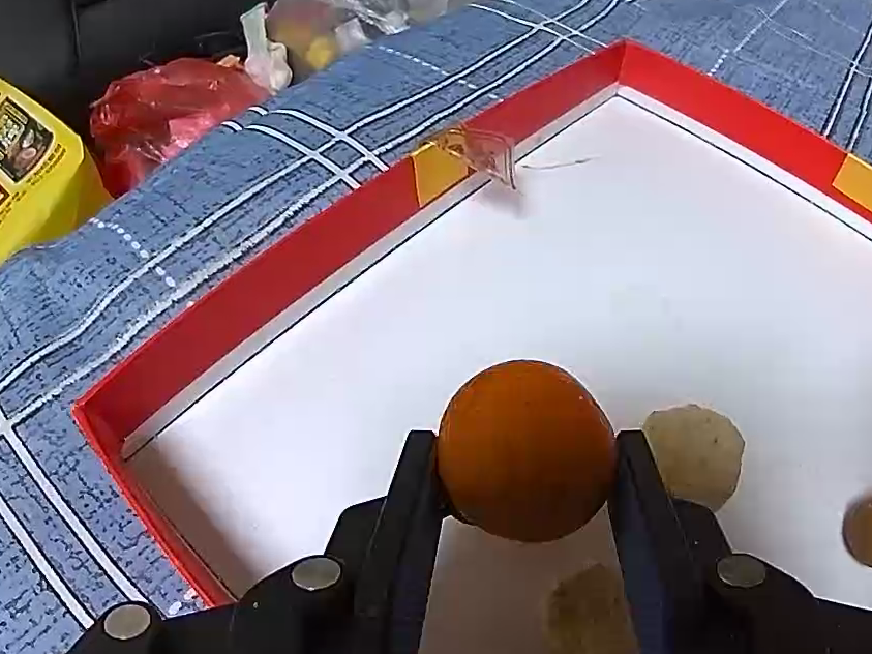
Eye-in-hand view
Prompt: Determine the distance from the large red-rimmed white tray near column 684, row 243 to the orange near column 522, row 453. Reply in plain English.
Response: The actual distance between the large red-rimmed white tray near column 684, row 243 and the orange near column 522, row 453 is close to 14.6 cm.

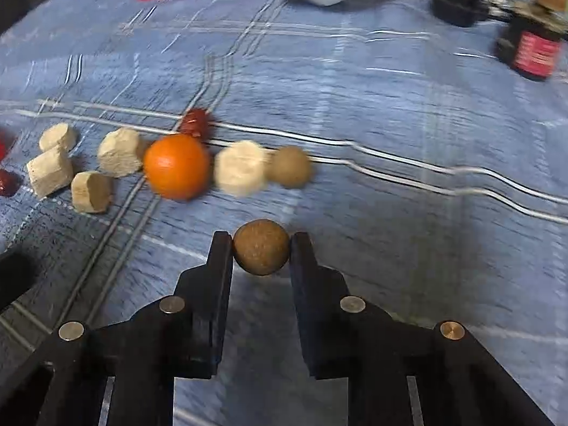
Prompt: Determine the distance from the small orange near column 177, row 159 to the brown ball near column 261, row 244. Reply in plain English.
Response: The actual distance between the small orange near column 177, row 159 and the brown ball near column 261, row 244 is close to 6.7 cm.

